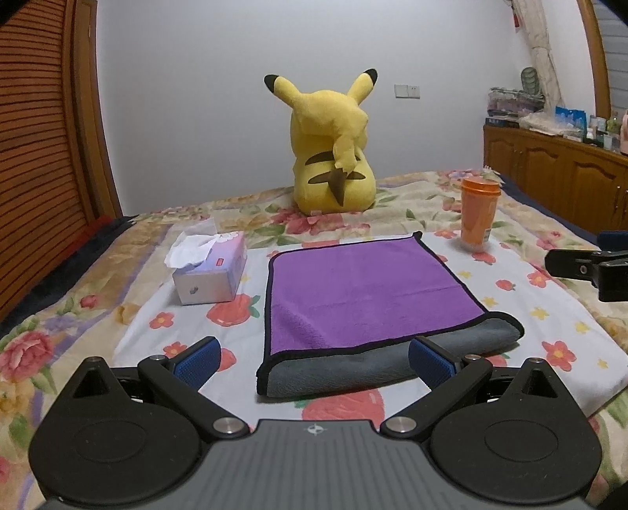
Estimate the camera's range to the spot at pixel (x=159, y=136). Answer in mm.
1483 mm

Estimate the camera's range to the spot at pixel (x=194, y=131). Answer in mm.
1508 mm

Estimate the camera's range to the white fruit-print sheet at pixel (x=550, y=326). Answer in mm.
297 mm

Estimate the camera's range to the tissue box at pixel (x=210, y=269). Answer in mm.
404 mm

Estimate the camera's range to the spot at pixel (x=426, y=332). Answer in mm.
316 mm

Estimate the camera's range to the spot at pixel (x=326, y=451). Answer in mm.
52 mm

